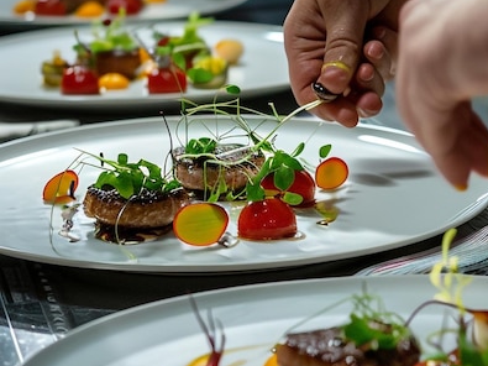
Give the 3D distance separating the microgreen sprig at <132, 176> and the folded striped cloth at <475, 254>. Use m. No need to be exact. Number only.
0.18
Estimate the distance between the camera and the microgreen sprig at <132, 176>. Use m. No need to be exact. Number only.
0.97
What depth would a depth sensor at the camera report for the folded striped cloth (m)? No need to be exact. Number only.
0.91
